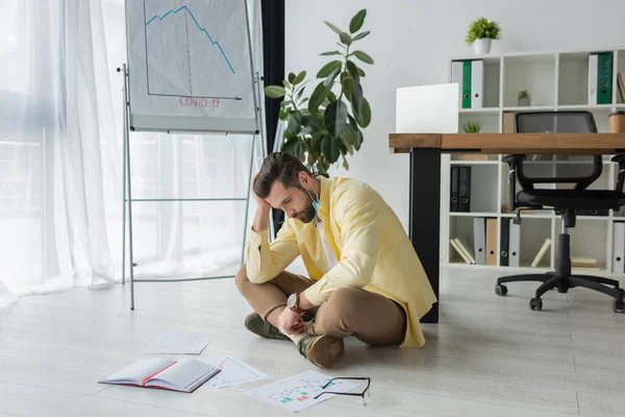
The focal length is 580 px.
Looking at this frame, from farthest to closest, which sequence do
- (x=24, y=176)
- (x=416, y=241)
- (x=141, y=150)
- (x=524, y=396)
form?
(x=141, y=150) > (x=24, y=176) > (x=416, y=241) > (x=524, y=396)

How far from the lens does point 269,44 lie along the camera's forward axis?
4.25m

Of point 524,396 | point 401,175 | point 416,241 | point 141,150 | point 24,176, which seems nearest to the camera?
point 524,396

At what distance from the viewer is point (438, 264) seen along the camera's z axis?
2.36m

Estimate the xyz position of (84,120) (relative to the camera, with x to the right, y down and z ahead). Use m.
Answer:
(-1.20, -0.46, 3.04)

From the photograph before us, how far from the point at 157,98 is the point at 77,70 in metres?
0.59

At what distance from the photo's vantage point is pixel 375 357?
1.92 meters

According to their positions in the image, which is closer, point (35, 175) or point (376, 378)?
point (376, 378)

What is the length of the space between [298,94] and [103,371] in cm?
237

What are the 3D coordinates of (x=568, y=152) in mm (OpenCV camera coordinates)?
(1158, -252, 2617)

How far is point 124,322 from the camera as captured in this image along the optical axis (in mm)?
2369

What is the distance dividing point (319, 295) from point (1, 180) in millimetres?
1763

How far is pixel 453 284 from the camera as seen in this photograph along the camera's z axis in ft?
10.7

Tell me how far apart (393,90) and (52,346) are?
2957 millimetres

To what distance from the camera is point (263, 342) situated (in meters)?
2.09

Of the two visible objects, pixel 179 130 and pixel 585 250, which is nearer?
pixel 179 130

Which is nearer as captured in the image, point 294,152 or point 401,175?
point 294,152

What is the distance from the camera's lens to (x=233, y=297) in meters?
2.86

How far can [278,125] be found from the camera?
405cm

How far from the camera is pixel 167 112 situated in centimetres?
273

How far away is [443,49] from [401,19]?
38 centimetres

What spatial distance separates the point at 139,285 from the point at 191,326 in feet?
3.21

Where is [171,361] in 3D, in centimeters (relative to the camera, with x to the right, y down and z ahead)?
(-44, 47, 179)
